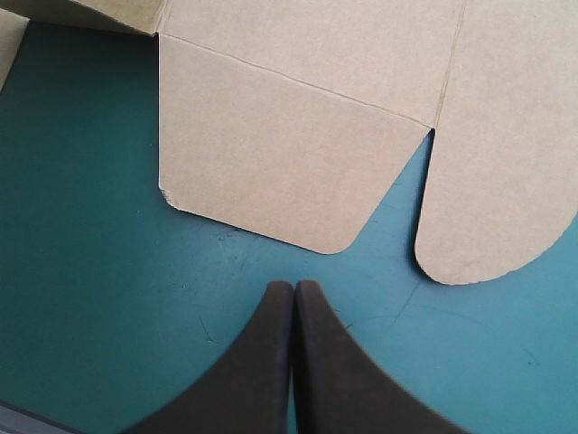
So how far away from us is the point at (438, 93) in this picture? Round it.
0.29 meters.

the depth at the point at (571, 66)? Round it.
Somewhere near 0.30 meters.

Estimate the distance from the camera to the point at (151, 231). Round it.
0.28 meters from the camera.

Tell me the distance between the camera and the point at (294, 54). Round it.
Somewhere near 0.28 meters.

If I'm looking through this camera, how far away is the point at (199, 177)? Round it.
0.28 meters, roughly.

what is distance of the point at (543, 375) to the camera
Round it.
Approximately 0.27 meters.

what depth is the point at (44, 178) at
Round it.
Looks like 0.28 meters.

